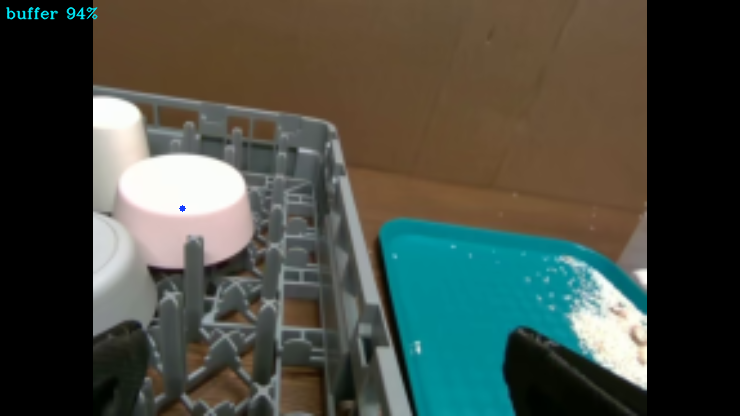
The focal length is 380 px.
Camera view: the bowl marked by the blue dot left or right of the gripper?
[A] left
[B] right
A
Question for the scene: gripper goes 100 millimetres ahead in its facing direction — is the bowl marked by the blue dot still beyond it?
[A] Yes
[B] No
A
